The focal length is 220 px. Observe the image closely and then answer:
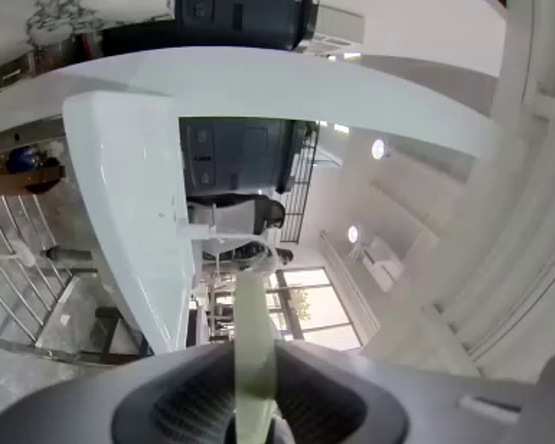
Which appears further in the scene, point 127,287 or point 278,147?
point 278,147

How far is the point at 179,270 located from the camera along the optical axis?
0.739 meters

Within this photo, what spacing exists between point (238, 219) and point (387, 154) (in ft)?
17.393

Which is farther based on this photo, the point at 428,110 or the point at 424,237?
the point at 424,237

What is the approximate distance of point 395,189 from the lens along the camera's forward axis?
18.127ft

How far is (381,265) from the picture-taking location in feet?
18.479

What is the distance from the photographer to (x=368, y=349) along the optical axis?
2437mm

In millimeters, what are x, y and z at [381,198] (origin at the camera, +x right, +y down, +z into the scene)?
(2908, -686, 5951)

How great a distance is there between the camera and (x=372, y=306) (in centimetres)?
531.9

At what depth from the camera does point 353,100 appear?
27.25 inches

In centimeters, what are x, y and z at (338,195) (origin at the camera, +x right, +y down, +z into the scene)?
(185.1, -82.1, 665.2)

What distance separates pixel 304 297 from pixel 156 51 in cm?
628.7

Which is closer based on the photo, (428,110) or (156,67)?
(156,67)

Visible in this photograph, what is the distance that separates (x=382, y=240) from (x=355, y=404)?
6521mm

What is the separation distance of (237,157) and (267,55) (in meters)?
0.532

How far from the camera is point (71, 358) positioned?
1.465ft

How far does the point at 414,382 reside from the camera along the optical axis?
0.198ft

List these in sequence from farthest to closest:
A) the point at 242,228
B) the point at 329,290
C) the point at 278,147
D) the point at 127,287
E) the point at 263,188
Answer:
the point at 329,290
the point at 242,228
the point at 263,188
the point at 278,147
the point at 127,287

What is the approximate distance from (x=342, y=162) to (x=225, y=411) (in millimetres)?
6590

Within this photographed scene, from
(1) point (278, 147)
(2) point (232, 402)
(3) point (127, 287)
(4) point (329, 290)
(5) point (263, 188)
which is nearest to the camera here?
(2) point (232, 402)

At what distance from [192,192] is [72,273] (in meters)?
0.738

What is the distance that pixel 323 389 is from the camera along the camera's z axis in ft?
0.242

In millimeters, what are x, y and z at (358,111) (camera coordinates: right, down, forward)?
(286, -385, 718)
